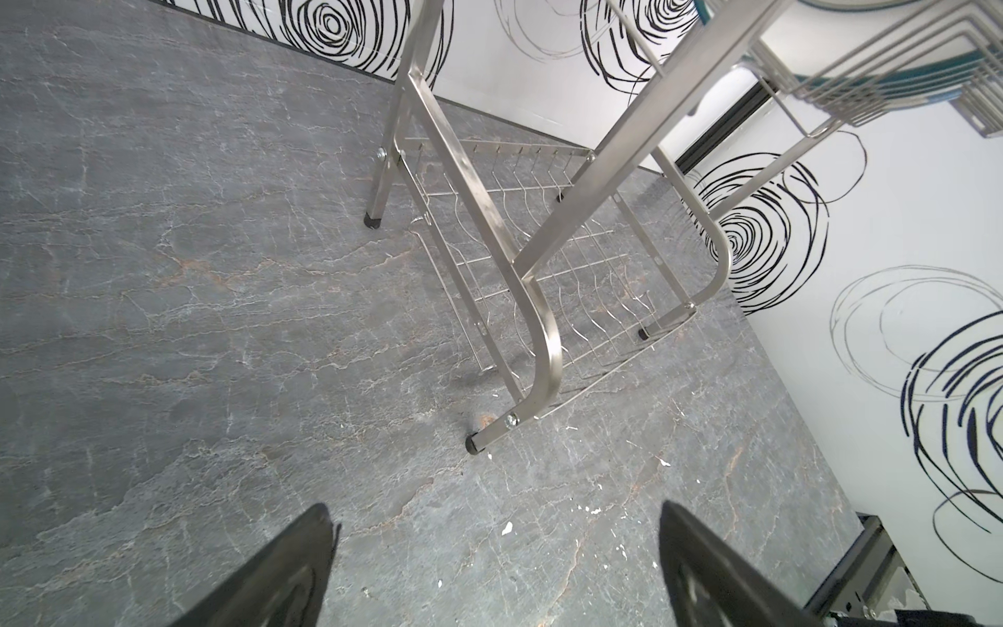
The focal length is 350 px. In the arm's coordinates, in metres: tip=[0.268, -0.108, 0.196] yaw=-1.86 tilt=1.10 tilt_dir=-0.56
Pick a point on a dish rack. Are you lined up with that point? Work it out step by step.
Dish rack: at (569, 290)
Where the gripper would land if it went straight down: (362, 545)
Gap right in the picture ≈ 0.209 m
Gap up in the picture ≈ 0.270 m
Picture right, in the arm's axes = (cos(yaw), sin(yaw)) = (cos(-1.86), sin(-1.86)) = (-0.285, -0.958)
Picture up, in the arm's axes = (-sin(yaw), cos(yaw)) = (0.958, -0.285)
Move = gap right × picture right + gap up × picture up = 0.209 × (-0.285, -0.958) + 0.270 × (0.958, -0.285) = (0.199, -0.277) m
Target = tip + move = (0.268, -0.108) + (0.199, -0.277) = (0.467, -0.385) m
Distance to move = √(0.199² + (-0.277)²) = 0.341 m
Lined up (within 0.02 m)? 0.341 ≥ 0.02, so no
